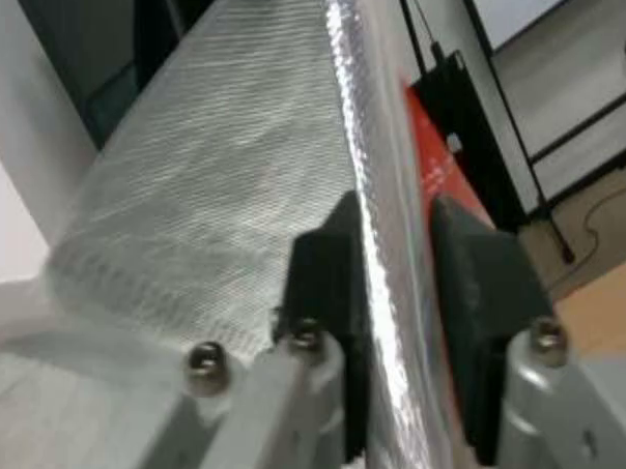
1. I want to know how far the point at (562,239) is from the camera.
2.30 m
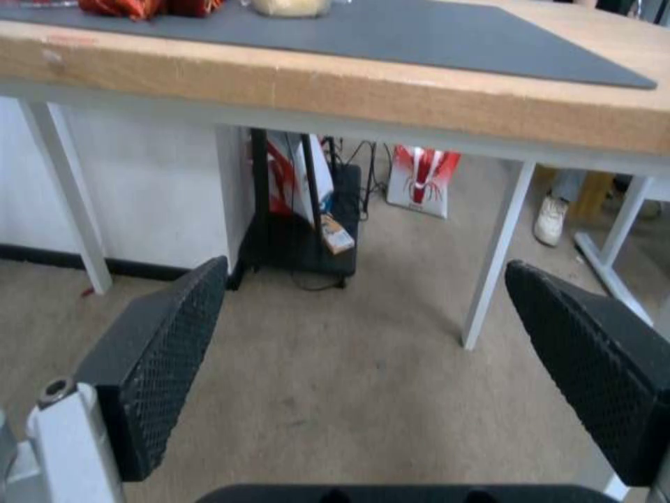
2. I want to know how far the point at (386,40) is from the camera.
0.29 m
